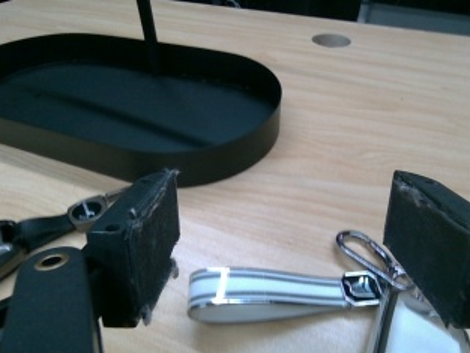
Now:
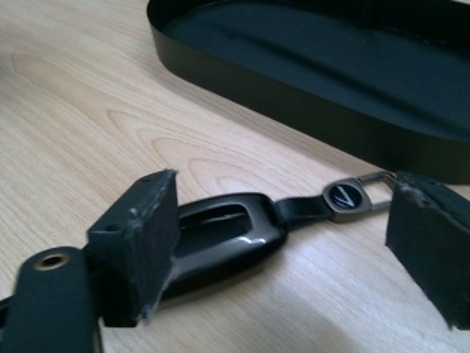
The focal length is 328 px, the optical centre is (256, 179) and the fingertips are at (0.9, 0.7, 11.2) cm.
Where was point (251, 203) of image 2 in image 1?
out of view
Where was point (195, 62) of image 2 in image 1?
out of view
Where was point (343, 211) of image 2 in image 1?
[81, 222]
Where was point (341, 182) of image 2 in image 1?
[88, 200]
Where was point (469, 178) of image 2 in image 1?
[202, 179]
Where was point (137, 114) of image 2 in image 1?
out of view
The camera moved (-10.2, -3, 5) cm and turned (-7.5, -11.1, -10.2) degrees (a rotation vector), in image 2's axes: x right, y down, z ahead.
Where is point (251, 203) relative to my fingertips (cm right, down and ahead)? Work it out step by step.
Match in image 1: out of view, so can't triangulate
Depth by eye ≈ 14.2 cm
Right of the camera = (x − centre x) × depth ÷ focal length = (251 − 256) × 14.2 ÷ 328 = -0.2 cm
Down from the camera = (y − centre y) × depth ÷ focal length = (203 − 179) × 14.2 ÷ 328 = 1.0 cm
From the fingertips = (right, down, depth) − fingertips = (-0.2, 1.0, 14.2) − (0.9, 0.7, 11.2) = (-1.1, 0.3, 3.0) cm
Is that point where the fingertips would close? no
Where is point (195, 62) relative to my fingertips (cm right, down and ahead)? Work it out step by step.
Match in image 1: out of view, so can't triangulate
Depth by eye ≈ 21.3 cm
Right of the camera = (x − centre x) × depth ÷ focal length = (195 − 256) × 21.3 ÷ 328 = -4.0 cm
Down from the camera = (y − centre y) × depth ÷ focal length = (62 − 179) × 21.3 ÷ 328 = -7.6 cm
From the fingertips = (right, down, depth) − fingertips = (-4.0, -7.6, 21.3) − (0.9, 0.7, 11.2) = (-4.9, -8.3, 10.1) cm
Is that point where the fingertips would close? no
